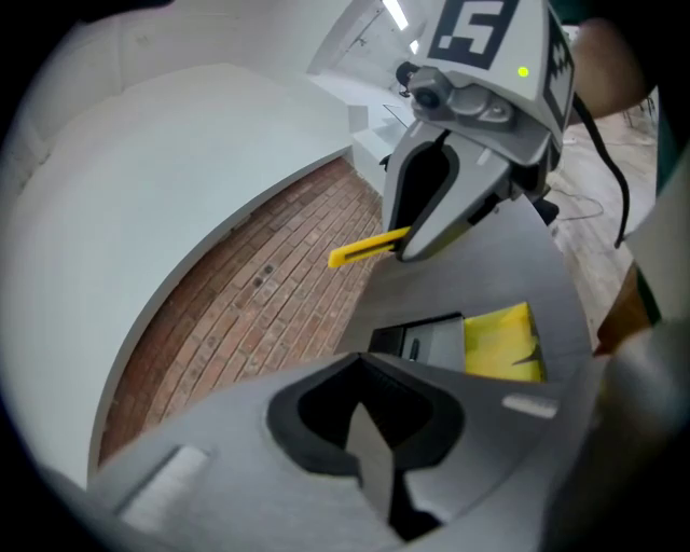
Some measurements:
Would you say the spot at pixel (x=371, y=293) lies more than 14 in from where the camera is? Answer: yep
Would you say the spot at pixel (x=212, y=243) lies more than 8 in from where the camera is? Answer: yep
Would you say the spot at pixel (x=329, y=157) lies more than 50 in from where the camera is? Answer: nope
